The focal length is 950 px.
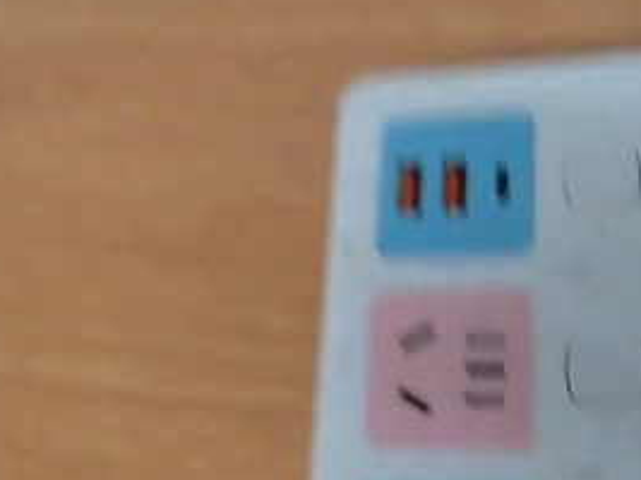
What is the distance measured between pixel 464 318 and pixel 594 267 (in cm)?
2.8

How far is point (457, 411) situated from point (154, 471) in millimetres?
87

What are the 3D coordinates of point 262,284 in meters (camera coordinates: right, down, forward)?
(-0.015, 0.012, 0.249)

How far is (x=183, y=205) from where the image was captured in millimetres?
266

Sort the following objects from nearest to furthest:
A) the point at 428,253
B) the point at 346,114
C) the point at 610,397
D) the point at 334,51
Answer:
the point at 610,397 < the point at 428,253 < the point at 346,114 < the point at 334,51

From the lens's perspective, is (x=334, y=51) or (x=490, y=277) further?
(x=334, y=51)

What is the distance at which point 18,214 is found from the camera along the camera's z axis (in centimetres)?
27.9

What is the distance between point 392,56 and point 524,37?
36 millimetres

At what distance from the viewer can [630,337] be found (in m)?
0.188

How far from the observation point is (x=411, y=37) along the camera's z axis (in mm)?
268

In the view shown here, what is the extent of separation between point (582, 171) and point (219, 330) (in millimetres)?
100

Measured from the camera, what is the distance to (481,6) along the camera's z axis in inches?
10.49

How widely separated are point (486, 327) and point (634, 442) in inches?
1.47

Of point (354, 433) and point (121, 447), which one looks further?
point (121, 447)

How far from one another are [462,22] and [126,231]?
10.9cm

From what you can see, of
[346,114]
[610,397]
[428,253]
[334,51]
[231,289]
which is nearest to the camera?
[610,397]

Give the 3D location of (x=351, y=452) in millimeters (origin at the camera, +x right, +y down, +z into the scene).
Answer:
(6, 44, 192)

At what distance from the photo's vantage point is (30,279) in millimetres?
269

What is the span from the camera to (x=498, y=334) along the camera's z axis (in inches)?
7.65

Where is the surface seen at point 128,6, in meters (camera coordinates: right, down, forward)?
(-0.059, -0.072, 0.300)

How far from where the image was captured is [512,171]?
0.686 ft

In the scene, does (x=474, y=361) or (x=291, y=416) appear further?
(x=291, y=416)

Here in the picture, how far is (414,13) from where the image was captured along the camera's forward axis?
27.1 centimetres
